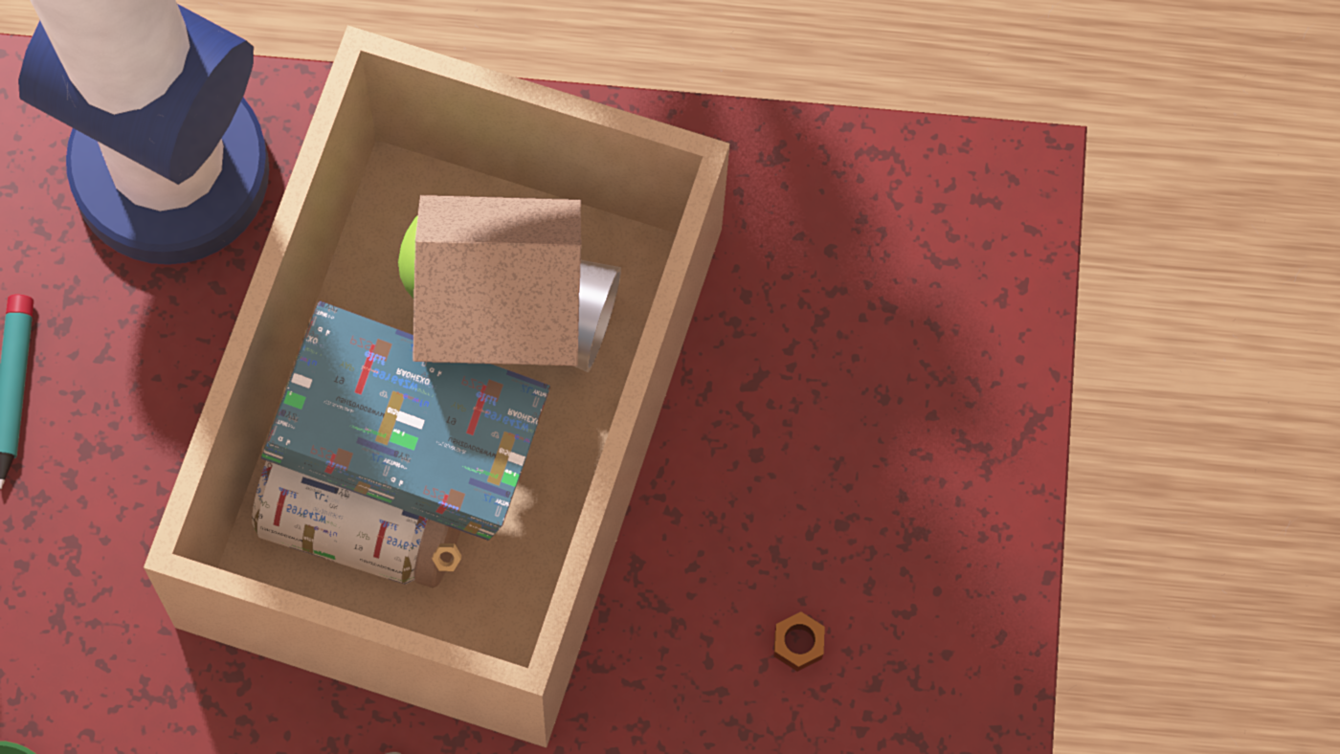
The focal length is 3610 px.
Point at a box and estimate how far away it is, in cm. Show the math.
Location: (405, 423)
Opposite edges: (289, 379), (523, 463)
Apparent size = sqrt((523 - 289)^2 + (463 - 379)^2) = 249 px
Actual size: about 15.6 cm
Depth = focal length * actual size / apparent size = 3610 * 15.6 / 249 = 226.2 cm
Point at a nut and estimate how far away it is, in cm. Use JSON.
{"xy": [442, 564], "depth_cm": 233.8}
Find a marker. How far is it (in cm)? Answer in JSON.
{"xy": [13, 376], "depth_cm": 243.0}
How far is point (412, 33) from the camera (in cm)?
350.7
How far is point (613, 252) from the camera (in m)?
2.477
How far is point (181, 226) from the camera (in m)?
2.444
